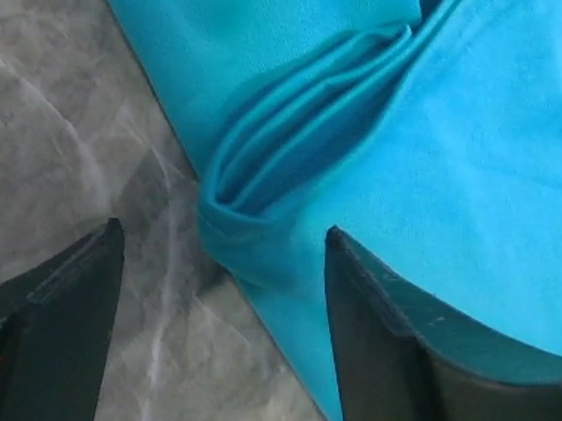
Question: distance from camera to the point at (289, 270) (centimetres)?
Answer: 17.1

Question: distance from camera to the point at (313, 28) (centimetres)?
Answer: 16.7

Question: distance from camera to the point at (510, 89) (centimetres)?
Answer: 21.6

